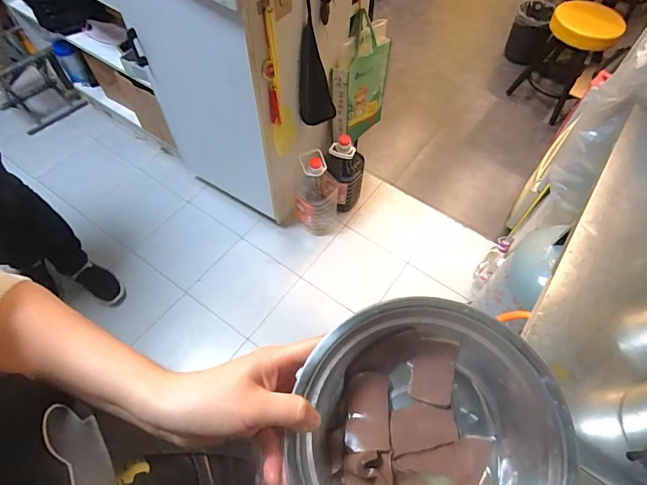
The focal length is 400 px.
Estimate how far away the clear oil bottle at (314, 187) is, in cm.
145.2
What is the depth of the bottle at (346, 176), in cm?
153.3
